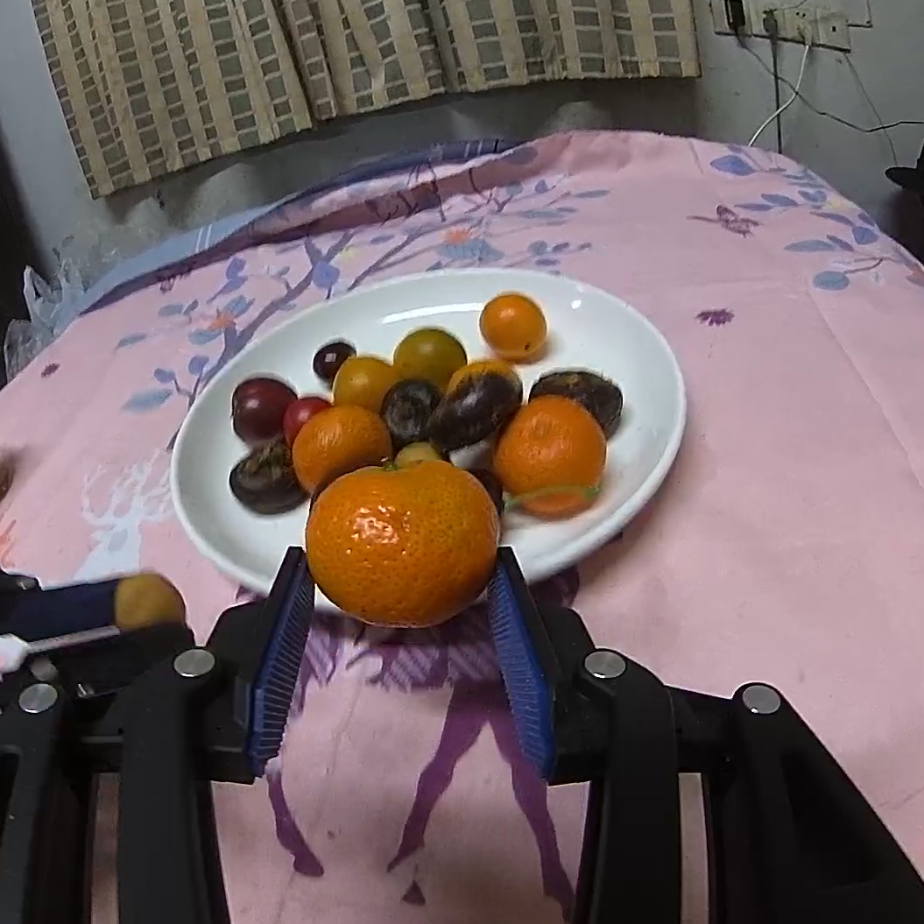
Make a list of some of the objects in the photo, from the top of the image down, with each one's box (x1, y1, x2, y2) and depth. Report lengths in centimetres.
clear plastic bag: [4, 260, 85, 379], 117.9 cm
white plate: [170, 269, 687, 591], 29.0 cm
red cherry tomato: [232, 377, 296, 446], 27.1 cm
red cherry tomato: [282, 396, 332, 445], 26.5 cm

